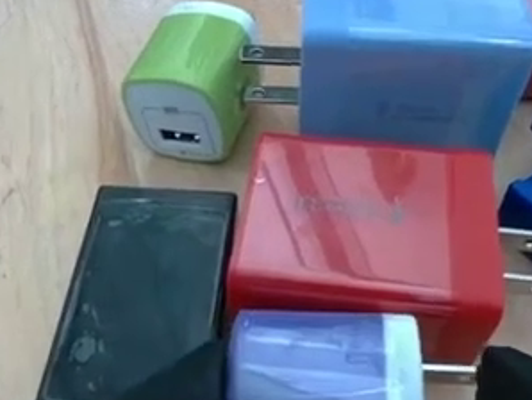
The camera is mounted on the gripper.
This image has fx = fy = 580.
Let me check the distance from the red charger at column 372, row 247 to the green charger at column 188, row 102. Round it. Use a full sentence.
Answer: Measured point to point, the red charger at column 372, row 247 and the green charger at column 188, row 102 are 6cm apart.
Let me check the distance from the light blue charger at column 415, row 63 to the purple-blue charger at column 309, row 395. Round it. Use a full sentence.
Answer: Measured point to point, the light blue charger at column 415, row 63 and the purple-blue charger at column 309, row 395 are 8cm apart.
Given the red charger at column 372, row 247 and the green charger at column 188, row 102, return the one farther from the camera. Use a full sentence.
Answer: Between the red charger at column 372, row 247 and the green charger at column 188, row 102, the one lying at greater depth is the green charger.
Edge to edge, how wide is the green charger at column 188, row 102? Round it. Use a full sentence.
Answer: The green charger at column 188, row 102 is approximately 3cm in width.
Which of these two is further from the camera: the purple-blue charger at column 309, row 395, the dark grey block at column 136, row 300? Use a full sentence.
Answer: Ranking the purple-blue charger at column 309, row 395 and the dark grey block at column 136, row 300 by depth, the farther comes out as the dark grey block.
